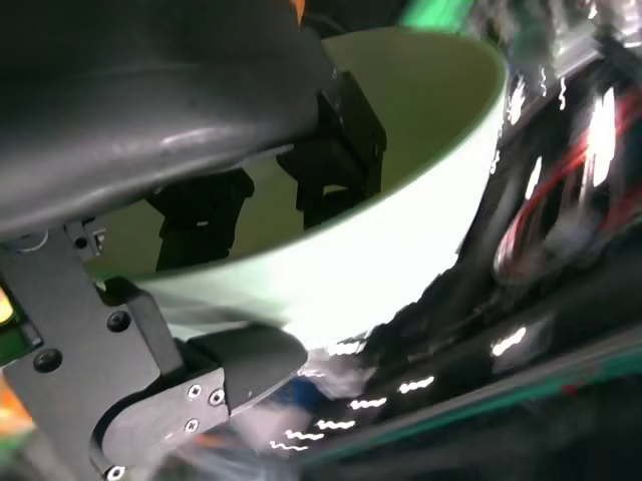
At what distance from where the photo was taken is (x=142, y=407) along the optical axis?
8.1cm

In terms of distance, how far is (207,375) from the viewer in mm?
90

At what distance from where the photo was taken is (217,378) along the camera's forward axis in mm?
92

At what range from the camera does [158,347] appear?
84mm

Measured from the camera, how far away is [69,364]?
71 mm

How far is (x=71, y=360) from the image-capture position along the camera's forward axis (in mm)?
72
